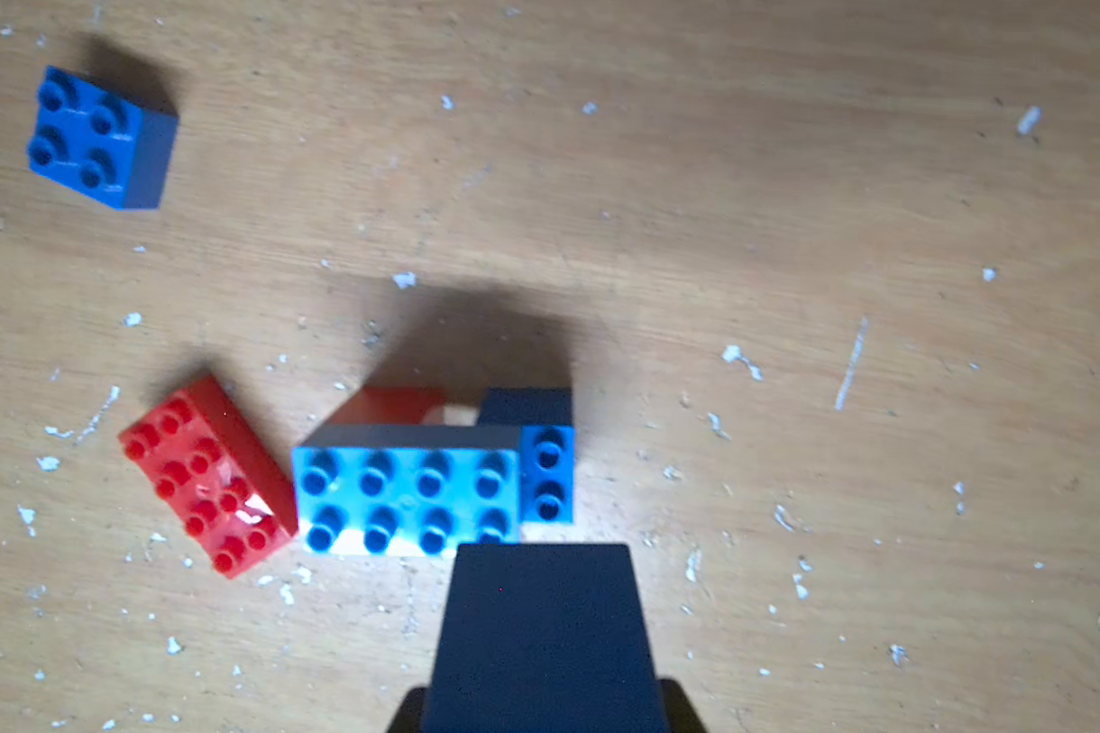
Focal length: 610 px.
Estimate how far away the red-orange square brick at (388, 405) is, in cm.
20.5
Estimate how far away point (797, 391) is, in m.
0.215
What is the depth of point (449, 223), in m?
0.209
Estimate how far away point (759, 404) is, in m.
0.217
